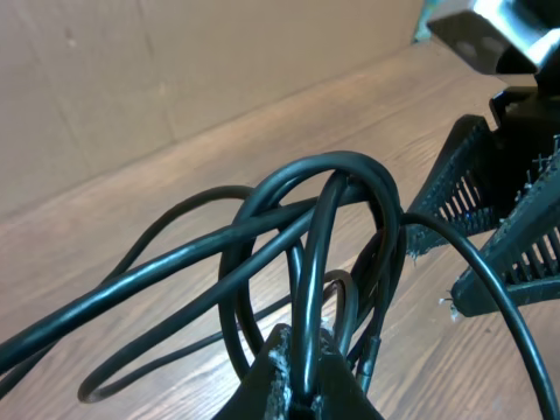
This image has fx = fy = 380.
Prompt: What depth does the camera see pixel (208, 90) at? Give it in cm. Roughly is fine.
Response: Depth: 69 cm.

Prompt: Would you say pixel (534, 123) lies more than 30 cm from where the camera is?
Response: nope

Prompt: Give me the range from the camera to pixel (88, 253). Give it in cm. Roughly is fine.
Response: The camera is 57 cm from pixel (88, 253).

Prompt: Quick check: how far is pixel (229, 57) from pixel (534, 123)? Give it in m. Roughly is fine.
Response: Approximately 0.59 m.

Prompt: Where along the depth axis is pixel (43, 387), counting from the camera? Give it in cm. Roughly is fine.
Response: I'd say 46 cm.

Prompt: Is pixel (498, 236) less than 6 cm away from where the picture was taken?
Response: nope

